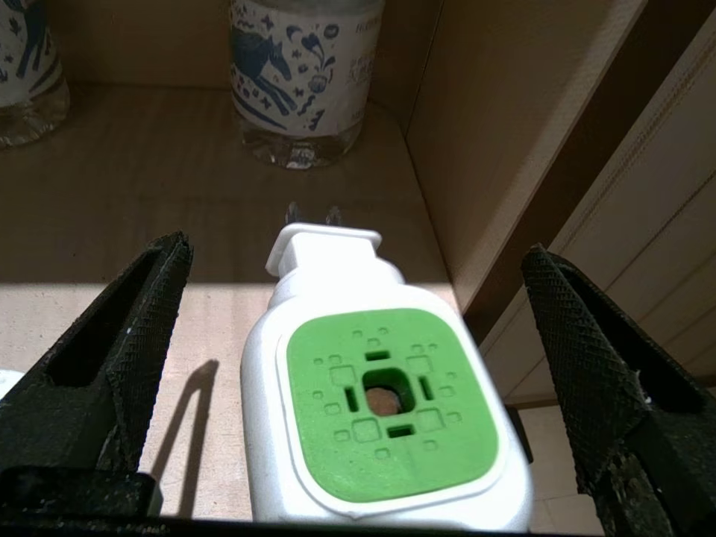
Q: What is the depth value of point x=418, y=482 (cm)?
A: In camera coordinates, point x=418, y=482 has a depth of 8.1 centimetres.
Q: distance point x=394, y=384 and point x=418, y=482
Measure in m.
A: The vector from point x=394, y=384 to point x=418, y=482 has a length of 0.020 metres.
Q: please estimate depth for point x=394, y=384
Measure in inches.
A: In camera coordinates, point x=394, y=384 has a depth of 3.8 inches.
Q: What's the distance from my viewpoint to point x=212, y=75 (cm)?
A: Point x=212, y=75 is at a depth of 28.1 centimetres.
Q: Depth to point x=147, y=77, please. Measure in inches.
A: The range from the camera to point x=147, y=77 is 10.9 inches.
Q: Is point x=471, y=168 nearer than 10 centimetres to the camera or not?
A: no
